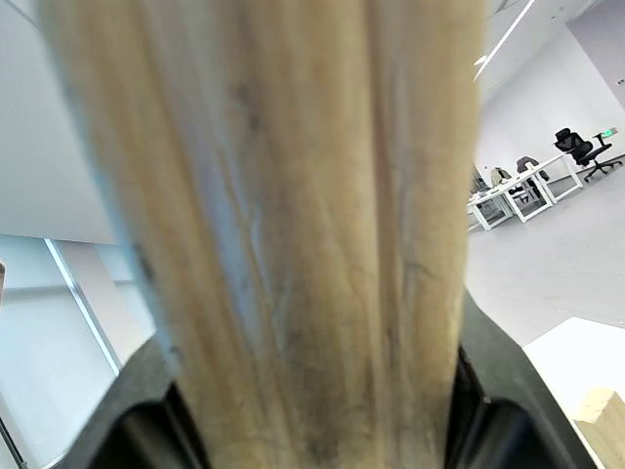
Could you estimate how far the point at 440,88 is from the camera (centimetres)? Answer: I'd estimate 4.0cm.
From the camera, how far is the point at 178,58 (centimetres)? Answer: Roughly 3.8cm from the viewpoint.
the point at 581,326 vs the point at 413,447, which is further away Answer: I think the point at 581,326.
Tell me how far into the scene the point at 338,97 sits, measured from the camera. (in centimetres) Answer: Looks like 4.0cm.
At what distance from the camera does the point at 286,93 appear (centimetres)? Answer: Approximately 3.9cm.
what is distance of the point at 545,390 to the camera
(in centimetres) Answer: 5.3cm.
